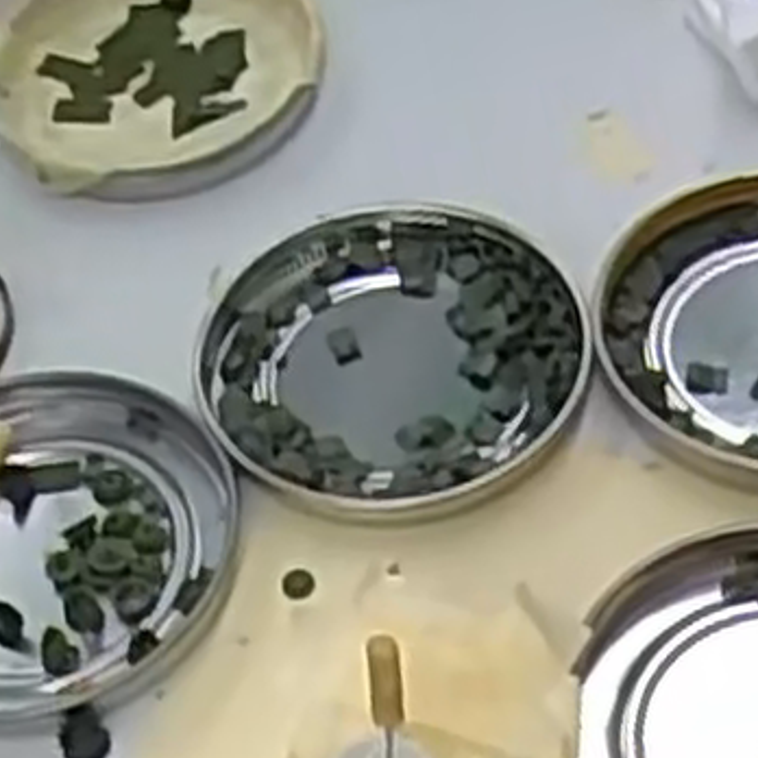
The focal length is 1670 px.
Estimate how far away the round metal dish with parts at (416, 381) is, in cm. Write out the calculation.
Edges: (195, 361), (591, 361)
Actual size ≈ 8.2 cm
Apparent size = 591 - 195 = 396 px
Distance = focal length × actual size / apparent size = 1670 × 8.2 / 396 = 34.6 cm
